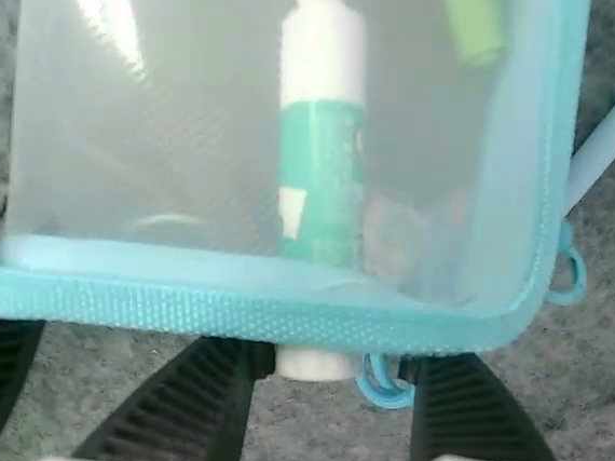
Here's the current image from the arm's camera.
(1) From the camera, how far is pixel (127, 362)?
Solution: about 8 inches
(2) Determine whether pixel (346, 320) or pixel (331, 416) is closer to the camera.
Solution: pixel (346, 320)
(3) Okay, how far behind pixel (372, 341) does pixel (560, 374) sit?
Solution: about 4 inches
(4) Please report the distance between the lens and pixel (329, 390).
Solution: about 8 inches
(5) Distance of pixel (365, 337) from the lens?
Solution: about 4 inches
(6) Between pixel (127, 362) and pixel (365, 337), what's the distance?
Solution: about 6 inches
